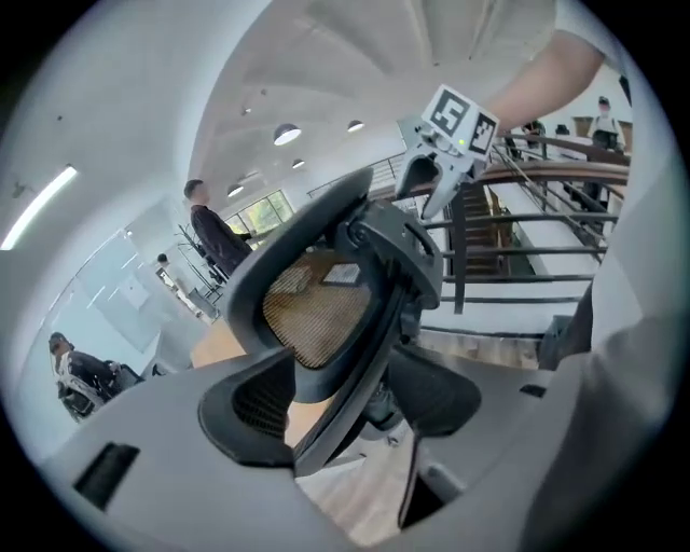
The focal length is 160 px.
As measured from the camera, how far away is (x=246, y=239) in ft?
5.626

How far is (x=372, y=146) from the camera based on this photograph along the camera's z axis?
5183mm

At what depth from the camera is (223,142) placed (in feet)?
9.544

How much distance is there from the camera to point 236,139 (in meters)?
3.125

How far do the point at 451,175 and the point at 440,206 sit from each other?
0.053 metres

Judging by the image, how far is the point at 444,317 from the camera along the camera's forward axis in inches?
41.00

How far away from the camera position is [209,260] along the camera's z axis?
5.928ft

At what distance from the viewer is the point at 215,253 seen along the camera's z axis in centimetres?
114.1

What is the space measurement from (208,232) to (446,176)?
1.521 meters

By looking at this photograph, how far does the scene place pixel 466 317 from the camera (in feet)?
3.096

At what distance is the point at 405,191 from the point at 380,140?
677.5 centimetres

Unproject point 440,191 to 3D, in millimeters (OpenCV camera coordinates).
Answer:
(156, -130, 223)

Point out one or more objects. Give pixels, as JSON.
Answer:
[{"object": "chair", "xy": [323, 314]}]

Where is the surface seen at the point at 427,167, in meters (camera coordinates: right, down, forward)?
(0.165, -0.204, 0.265)

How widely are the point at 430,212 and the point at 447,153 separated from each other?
0.103 meters
